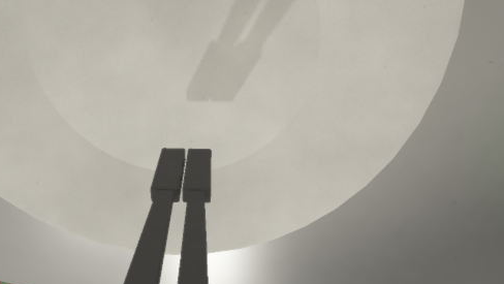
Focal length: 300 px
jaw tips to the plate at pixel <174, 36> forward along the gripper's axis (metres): 0.023
